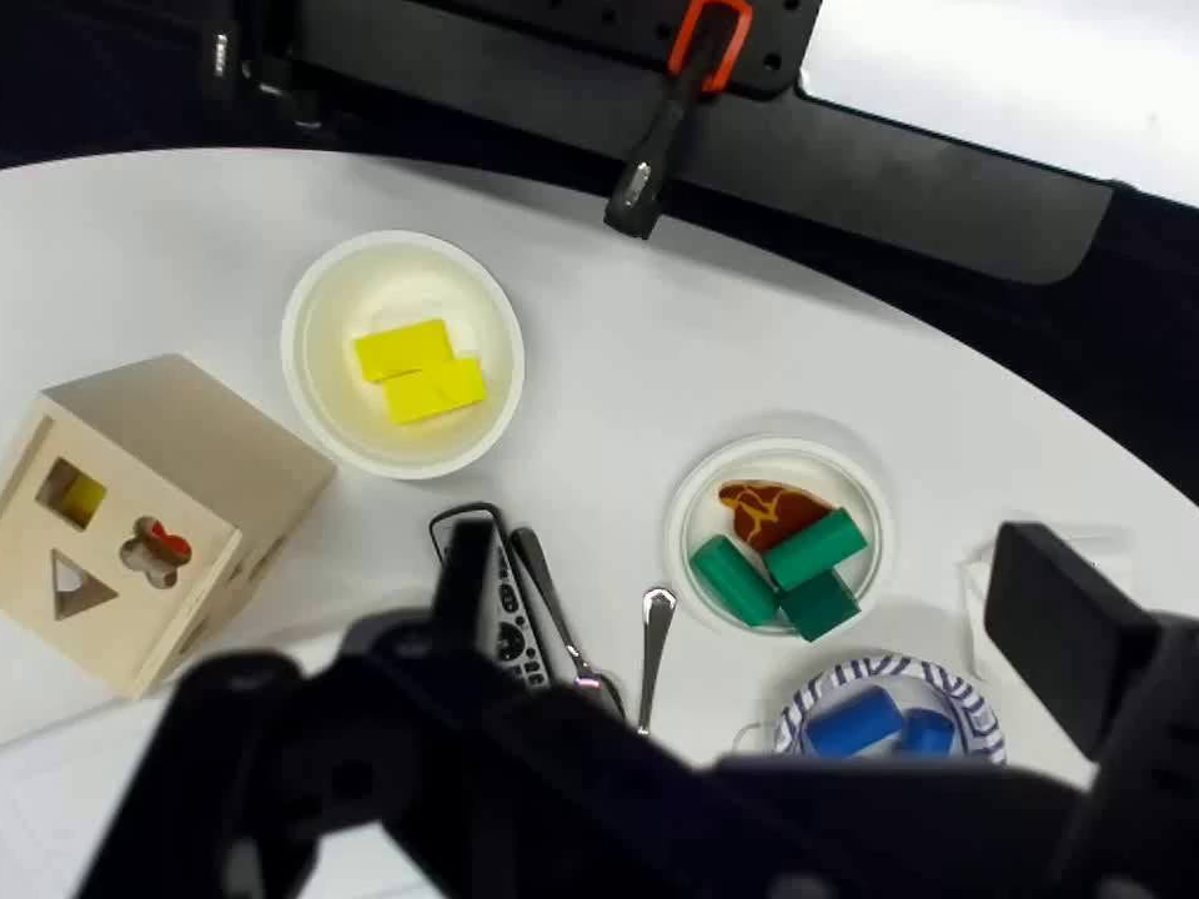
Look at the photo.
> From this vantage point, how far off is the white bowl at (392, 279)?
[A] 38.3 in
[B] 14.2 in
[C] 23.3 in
C
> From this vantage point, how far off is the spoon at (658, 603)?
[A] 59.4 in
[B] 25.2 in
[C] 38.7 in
B
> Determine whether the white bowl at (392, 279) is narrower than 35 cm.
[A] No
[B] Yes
B
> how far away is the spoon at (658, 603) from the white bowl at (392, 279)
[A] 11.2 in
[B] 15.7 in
A
